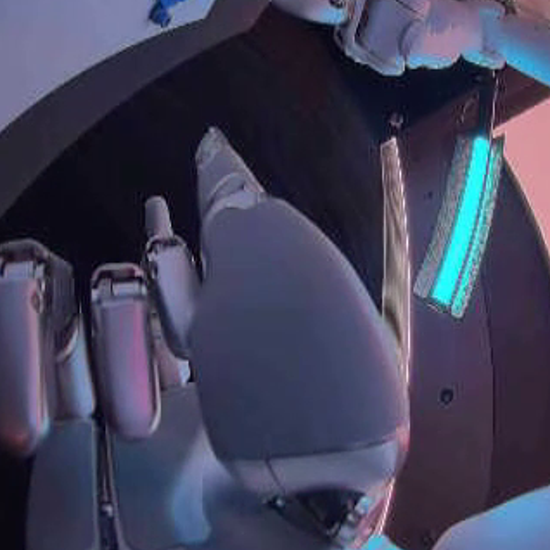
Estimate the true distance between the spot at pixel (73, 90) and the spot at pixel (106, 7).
9.9 cm
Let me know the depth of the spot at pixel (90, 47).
13.0 cm
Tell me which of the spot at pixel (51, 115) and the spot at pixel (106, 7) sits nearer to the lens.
The spot at pixel (106, 7)
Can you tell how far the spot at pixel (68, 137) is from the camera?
20.8 cm
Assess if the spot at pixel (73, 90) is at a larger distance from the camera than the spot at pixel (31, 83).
Yes
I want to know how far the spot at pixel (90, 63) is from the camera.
14.6 cm
